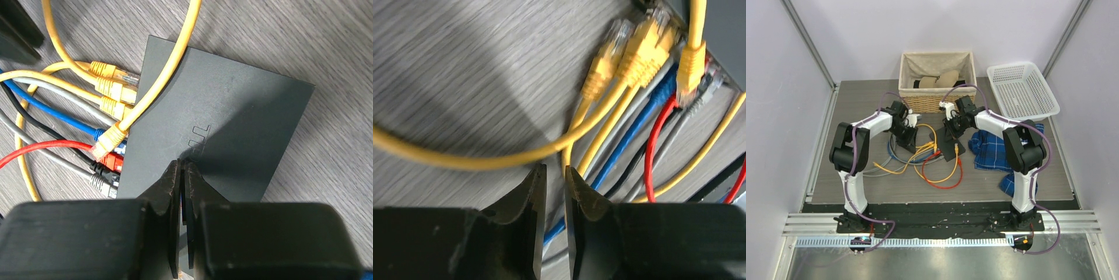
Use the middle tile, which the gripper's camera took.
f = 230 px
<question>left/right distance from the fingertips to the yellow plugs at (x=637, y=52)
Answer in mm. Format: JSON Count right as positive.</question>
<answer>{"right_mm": 42}</answer>
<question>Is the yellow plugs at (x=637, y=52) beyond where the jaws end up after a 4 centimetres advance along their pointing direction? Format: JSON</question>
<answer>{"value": false}</answer>
